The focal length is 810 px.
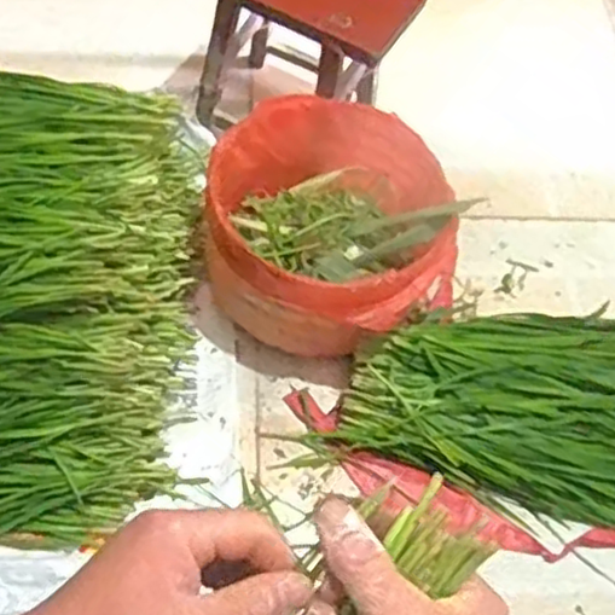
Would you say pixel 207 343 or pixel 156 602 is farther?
pixel 207 343

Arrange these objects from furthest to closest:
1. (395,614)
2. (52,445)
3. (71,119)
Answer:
(71,119)
(52,445)
(395,614)

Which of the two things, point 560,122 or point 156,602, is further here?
point 560,122

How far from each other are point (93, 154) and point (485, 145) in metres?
0.576

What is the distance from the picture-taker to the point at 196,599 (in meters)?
0.357

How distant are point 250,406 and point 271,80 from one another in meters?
0.553

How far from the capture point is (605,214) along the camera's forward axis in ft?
3.946

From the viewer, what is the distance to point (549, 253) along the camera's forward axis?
1153mm

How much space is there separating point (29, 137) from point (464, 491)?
721 mm

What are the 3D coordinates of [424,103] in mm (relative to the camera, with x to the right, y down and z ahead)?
(173, -307, 1264)

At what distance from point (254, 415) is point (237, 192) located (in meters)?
0.293

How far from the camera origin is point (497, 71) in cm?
132.3

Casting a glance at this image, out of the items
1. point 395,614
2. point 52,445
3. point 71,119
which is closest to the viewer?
point 395,614

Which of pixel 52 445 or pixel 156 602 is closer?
pixel 156 602

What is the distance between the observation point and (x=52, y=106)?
1126 mm

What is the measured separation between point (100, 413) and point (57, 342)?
0.091m

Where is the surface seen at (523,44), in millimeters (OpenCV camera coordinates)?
(343, -422, 1364)

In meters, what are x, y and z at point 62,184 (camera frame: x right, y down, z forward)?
(-0.306, -0.153, 0.991)

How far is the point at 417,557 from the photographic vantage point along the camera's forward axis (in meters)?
0.370

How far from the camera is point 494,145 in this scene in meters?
1.251

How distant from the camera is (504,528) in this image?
93.7 cm

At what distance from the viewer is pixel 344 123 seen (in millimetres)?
1045

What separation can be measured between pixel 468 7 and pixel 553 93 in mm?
208
